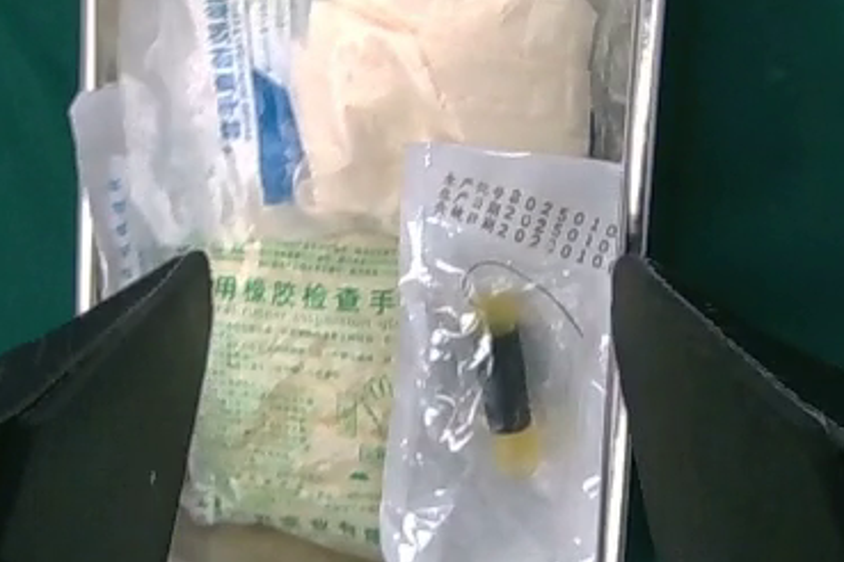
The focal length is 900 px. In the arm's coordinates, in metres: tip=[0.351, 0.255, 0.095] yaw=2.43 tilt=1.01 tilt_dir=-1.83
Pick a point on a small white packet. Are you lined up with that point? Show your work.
Small white packet: pixel (508, 238)
Going straight down, the gripper lands at: (519, 261)
Error right in the image ≈ -0.002 m
Error up in the image ≈ 0.004 m
Image right, in the arm's axes = (cos(yaw), sin(yaw)) = (cos(2.43), sin(2.43)) = (-0.757, 0.653)
Image up, in the arm's axes = (-sin(yaw), cos(yaw)) = (-0.653, -0.757)
Move = error right × image right + error up × image up = -0.002 × (-0.757, 0.653) + 0.004 × (-0.653, -0.757) = (-0.001, -0.004) m
Goal = tip + move = (0.351, 0.255) + (-0.001, -0.004) = (0.350, 0.251) m
Distance to move = √((-0.001)² + (-0.004)²) = 0.004 m
Lined up (within 0.02 m)? 0.004 < 0.02, so yes
